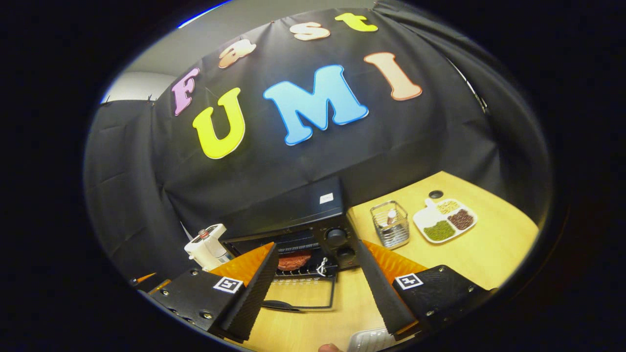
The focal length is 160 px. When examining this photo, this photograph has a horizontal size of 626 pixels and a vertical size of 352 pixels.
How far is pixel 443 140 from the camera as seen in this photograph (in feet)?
1.575

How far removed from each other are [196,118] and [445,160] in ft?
3.943

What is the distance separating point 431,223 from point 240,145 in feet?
2.414

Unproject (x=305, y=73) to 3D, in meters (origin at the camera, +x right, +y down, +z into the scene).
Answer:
(-0.034, -0.471, 0.483)

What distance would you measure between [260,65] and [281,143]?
1.453 feet

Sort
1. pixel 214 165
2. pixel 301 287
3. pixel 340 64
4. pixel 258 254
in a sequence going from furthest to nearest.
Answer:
pixel 214 165, pixel 340 64, pixel 301 287, pixel 258 254

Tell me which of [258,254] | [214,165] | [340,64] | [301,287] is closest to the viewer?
[258,254]

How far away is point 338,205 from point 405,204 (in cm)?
31.3

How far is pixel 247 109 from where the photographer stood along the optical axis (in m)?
0.549

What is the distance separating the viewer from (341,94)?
1.611ft

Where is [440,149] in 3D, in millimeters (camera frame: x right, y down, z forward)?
(529, -145, 493)

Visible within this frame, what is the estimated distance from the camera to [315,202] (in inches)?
13.10

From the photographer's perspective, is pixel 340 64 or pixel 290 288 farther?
pixel 340 64

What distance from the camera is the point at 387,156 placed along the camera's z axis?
1.756 ft

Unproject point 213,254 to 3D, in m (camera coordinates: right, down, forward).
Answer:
(-0.311, 0.263, 0.356)

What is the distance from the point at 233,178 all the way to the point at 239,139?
20.1cm

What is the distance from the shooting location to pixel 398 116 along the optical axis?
1.591 ft

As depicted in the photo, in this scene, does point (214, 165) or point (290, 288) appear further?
point (214, 165)

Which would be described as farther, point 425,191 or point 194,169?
point 194,169

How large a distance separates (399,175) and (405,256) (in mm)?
377

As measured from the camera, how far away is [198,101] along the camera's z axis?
1.821ft

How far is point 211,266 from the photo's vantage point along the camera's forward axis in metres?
0.407

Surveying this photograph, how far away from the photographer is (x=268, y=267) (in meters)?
0.105
